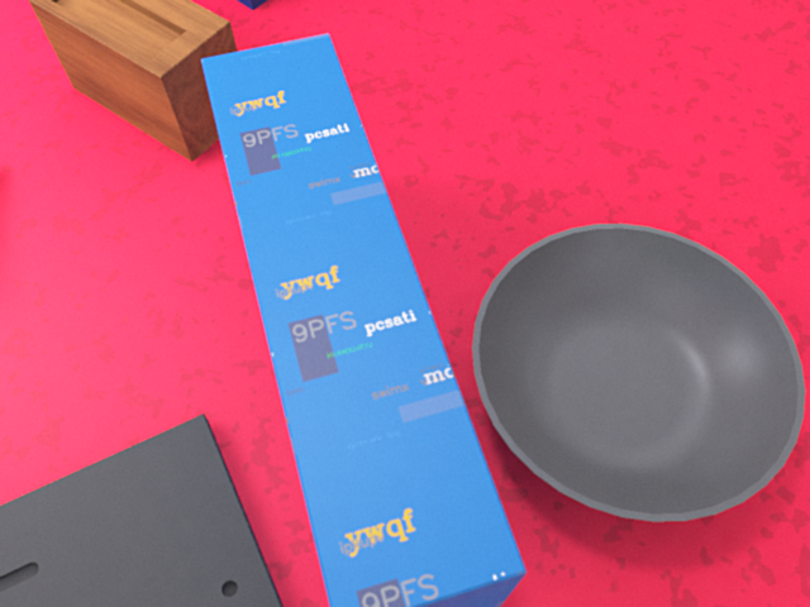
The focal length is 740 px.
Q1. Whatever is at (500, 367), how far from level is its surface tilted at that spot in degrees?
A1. 48

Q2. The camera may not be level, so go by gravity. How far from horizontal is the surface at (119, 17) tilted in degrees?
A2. 0

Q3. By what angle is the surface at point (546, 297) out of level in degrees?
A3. 42

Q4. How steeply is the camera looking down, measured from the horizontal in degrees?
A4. 60

